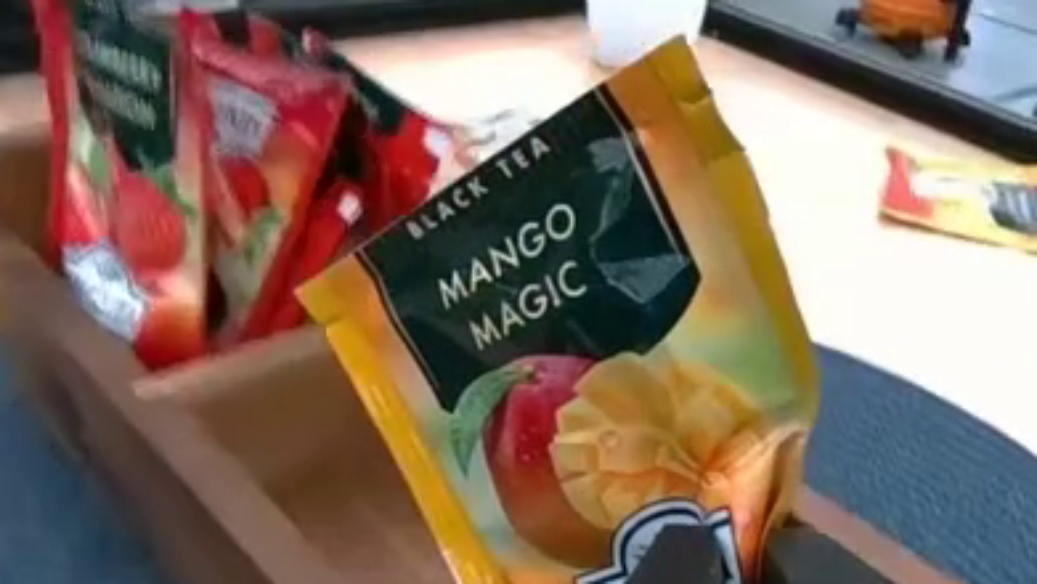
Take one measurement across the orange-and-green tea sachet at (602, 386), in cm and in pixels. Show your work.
True span ~ 5.5 cm
Endpoints: (412, 486), (788, 289)
Span in pixels = sqrt((788 - 412)**2 + (486 - 289)**2) = 424 px
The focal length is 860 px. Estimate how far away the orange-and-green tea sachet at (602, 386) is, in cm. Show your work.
Distance = focal length * true span / span in pixels = 860 * 5.5 / 424 = 11.2 cm
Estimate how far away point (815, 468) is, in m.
0.230
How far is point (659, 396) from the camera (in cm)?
10.4
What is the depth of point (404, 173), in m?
0.161
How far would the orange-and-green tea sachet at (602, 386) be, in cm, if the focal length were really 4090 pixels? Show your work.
Distance = focal length * true span / span in pixels = 4090 * 5.5 / 424 = 53.1 cm
